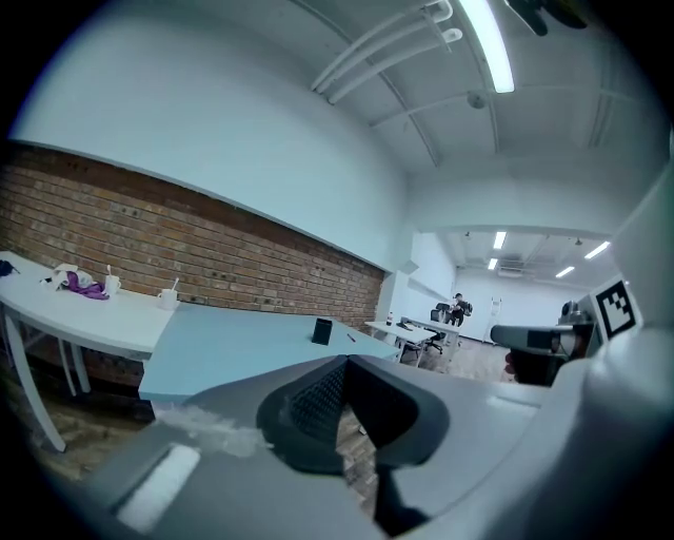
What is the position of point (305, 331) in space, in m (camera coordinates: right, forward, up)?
(-0.204, 0.922, -0.354)

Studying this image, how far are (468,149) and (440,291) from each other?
3347 mm

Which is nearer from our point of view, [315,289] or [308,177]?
[308,177]

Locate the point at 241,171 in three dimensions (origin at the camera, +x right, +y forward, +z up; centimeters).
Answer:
(-58.2, 76.6, 60.7)

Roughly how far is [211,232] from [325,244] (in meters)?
0.889

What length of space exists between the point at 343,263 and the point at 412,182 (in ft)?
5.645

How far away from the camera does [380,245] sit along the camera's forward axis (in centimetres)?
175.0

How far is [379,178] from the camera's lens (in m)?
1.638

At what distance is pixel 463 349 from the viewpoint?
3.390 meters

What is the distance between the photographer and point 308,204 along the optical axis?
3.591 ft

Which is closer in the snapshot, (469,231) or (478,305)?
(469,231)

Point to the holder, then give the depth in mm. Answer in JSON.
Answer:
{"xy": [322, 331], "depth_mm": 765}

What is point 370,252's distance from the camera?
1627 mm

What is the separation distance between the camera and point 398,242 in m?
2.008

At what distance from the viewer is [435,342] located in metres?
3.306

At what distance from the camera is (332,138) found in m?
1.152

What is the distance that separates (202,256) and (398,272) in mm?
1988

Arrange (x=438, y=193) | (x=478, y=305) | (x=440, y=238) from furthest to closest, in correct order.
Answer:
1. (x=478, y=305)
2. (x=440, y=238)
3. (x=438, y=193)
